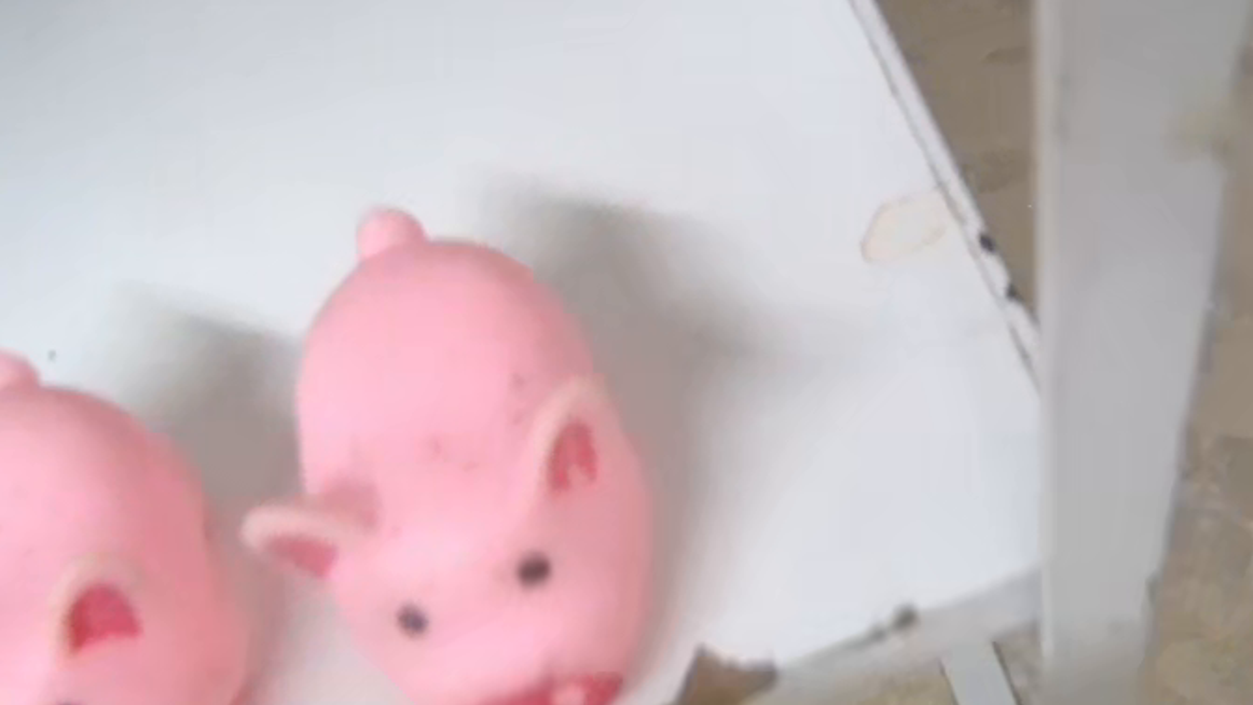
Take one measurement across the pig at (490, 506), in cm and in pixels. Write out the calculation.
Physical size ~ 4.3 cm
Edges: (310, 329), (636, 649)
Size in pixels = sqrt((636 - 310)**2 + (649 - 329)**2) = 457 px
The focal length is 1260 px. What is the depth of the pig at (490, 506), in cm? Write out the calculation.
Distance = focal length * physical size / size in pixels = 1260 * 4.3 / 457 = 11.9 cm
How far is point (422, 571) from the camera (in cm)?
10.9
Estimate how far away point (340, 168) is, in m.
0.166
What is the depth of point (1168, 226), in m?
0.074
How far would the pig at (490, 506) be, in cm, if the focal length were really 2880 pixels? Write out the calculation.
Distance = focal length * physical size / size in pixels = 2880 * 4.3 / 457 = 27.1 cm
